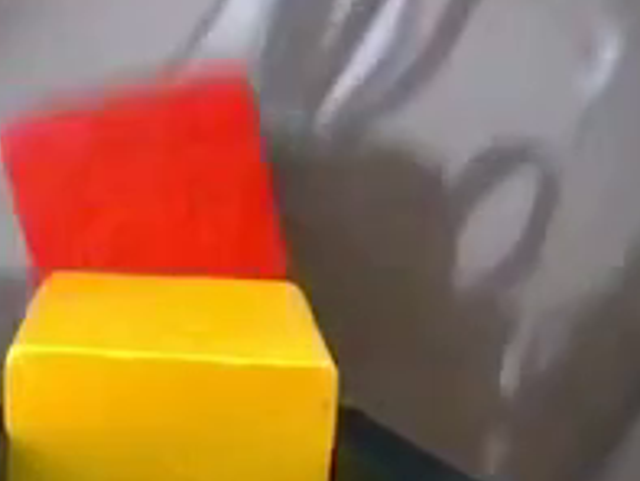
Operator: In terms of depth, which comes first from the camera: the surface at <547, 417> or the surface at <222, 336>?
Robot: surface at <222, 336>
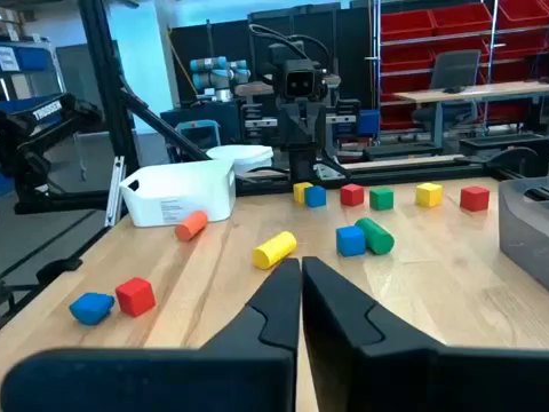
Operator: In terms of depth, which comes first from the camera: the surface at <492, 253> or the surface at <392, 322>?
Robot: surface at <392, 322>
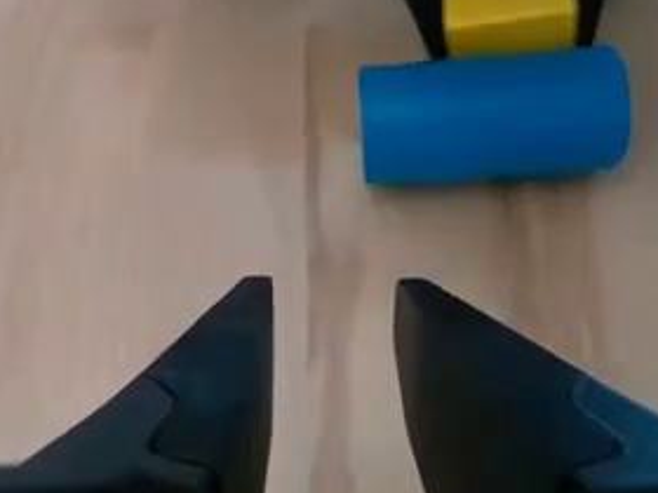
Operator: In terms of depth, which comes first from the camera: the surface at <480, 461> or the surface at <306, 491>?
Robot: surface at <480, 461>
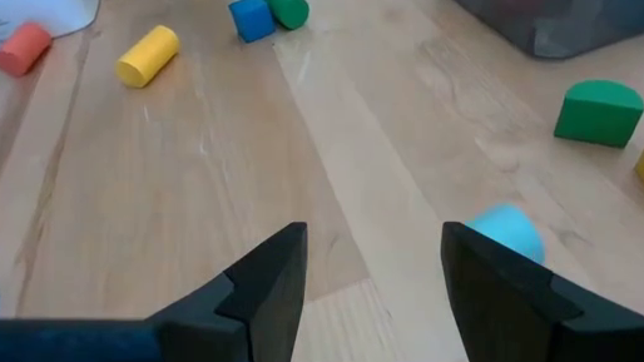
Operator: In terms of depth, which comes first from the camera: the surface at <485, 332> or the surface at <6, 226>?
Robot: surface at <485, 332>
